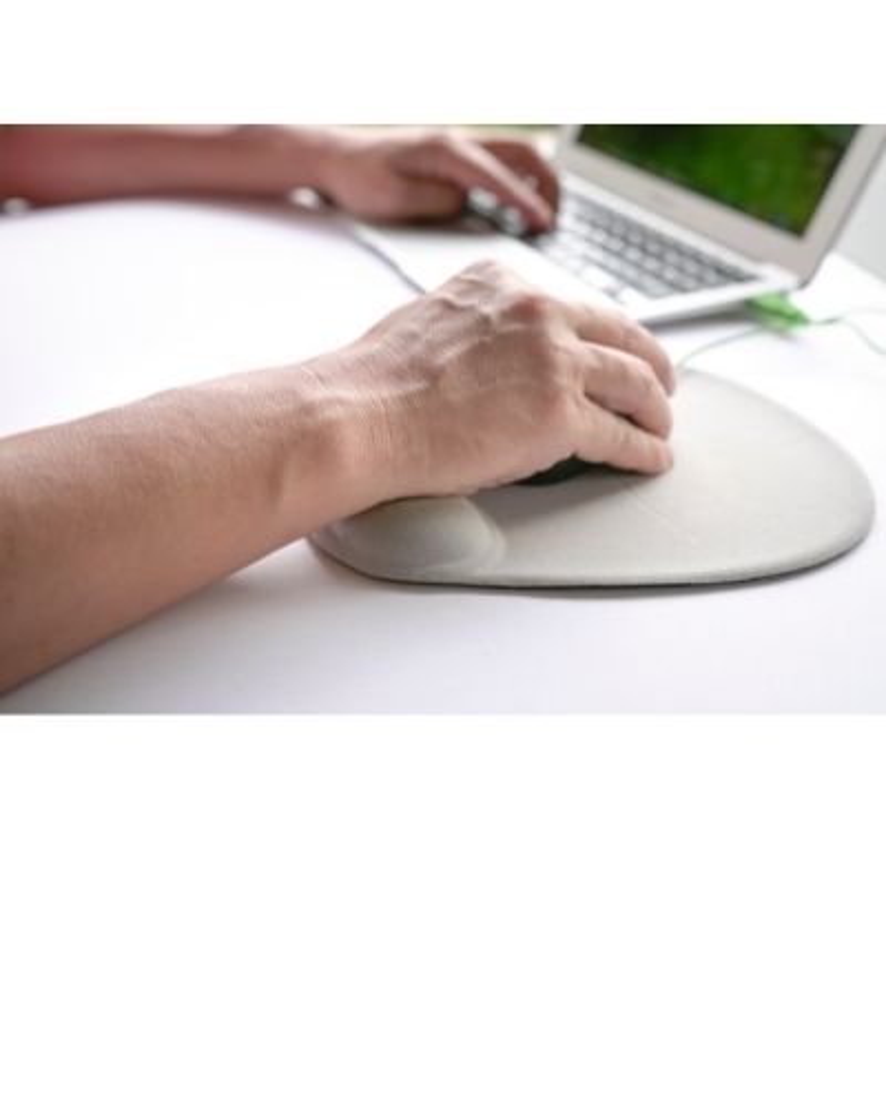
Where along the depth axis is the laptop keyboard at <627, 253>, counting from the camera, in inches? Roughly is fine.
It's about 45 inches away.
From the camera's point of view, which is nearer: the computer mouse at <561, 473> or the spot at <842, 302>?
Looks like the computer mouse at <561, 473>.
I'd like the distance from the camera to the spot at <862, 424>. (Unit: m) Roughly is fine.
Maybe 0.97 metres.
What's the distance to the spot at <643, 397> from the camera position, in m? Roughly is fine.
0.87 metres.
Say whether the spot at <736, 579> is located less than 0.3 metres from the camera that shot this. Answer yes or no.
No
